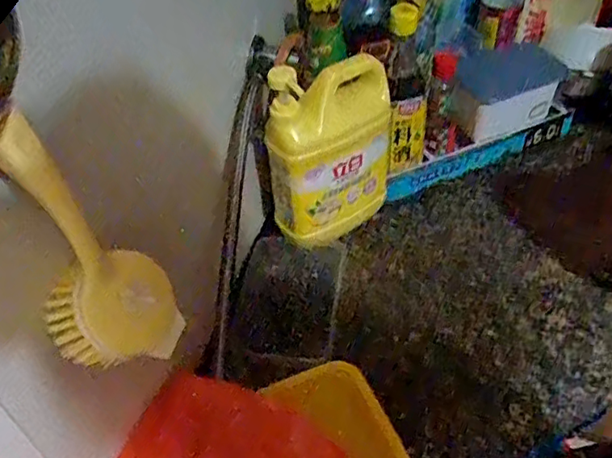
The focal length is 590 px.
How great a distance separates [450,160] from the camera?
0.836m

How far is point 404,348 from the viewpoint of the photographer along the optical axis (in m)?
0.666

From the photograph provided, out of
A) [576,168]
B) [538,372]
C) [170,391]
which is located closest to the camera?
[170,391]

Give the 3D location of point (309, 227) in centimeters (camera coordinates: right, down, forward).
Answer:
(0.4, -0.1, 71.5)

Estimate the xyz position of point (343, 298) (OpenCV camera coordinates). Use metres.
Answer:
(0.045, 0.084, 0.710)

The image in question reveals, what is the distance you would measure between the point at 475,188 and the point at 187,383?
1.797 ft

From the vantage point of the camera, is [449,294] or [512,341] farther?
[449,294]

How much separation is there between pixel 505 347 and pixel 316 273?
229 mm

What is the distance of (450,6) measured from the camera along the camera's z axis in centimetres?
85.5

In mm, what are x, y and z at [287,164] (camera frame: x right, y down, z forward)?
(-21, -72, 657)

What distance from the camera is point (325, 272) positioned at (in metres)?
0.719

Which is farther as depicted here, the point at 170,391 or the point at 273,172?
the point at 273,172

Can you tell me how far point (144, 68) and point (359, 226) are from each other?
1.198ft

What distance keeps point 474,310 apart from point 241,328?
26.7 centimetres

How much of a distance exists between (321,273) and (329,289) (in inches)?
0.81

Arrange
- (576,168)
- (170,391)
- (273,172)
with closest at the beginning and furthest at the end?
(170,391)
(273,172)
(576,168)

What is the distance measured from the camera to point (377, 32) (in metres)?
0.742

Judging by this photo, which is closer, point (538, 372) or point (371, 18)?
point (538, 372)

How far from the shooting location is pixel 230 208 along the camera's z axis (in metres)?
0.574

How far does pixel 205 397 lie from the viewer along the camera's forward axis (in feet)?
1.671

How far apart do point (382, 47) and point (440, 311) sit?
0.335 m

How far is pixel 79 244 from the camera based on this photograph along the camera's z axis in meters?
0.331

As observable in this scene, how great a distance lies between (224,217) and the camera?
0.580 meters
